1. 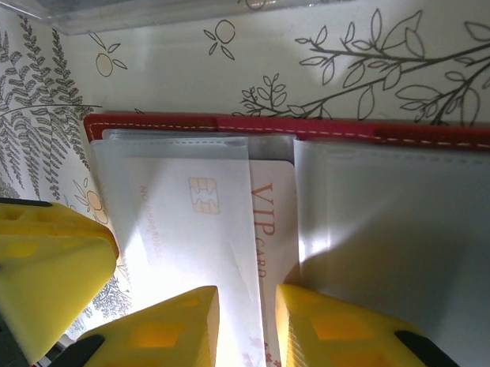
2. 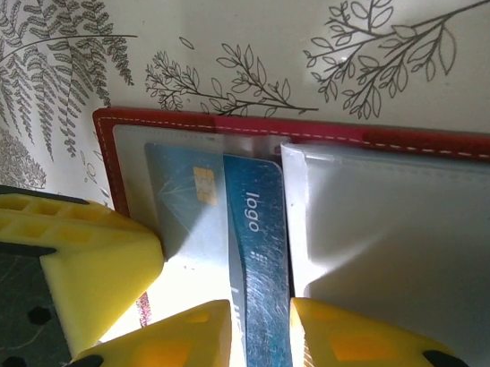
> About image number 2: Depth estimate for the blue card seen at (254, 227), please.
Around 9.9 cm
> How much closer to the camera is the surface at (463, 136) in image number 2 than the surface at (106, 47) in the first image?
3.9 cm
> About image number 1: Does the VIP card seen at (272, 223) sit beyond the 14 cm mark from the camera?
No
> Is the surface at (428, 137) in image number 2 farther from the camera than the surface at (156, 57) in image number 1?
No
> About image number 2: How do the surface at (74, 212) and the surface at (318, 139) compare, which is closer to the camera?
The surface at (318, 139)
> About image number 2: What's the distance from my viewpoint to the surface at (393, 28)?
Around 6.5 cm
